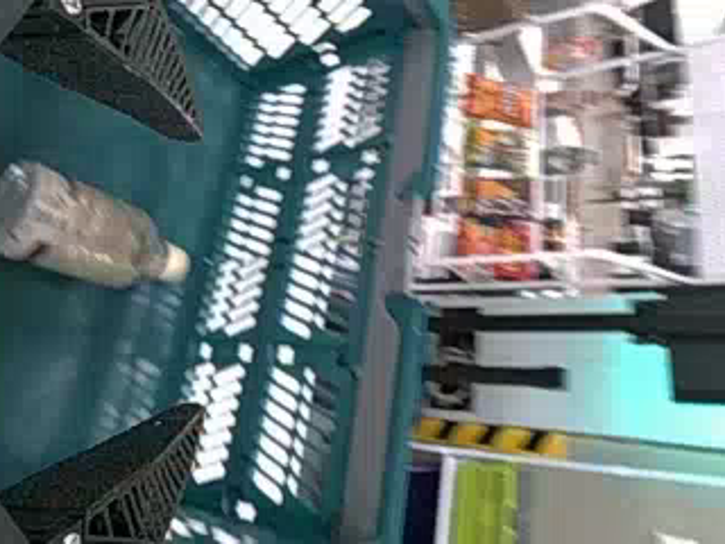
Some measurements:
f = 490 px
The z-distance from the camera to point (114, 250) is 0.387 m.
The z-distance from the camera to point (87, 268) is 0.378 m.
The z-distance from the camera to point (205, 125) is 0.510 m.
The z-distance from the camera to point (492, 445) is 1.934 m.
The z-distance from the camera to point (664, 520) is 1.565 m.
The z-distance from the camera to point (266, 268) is 0.448 m.
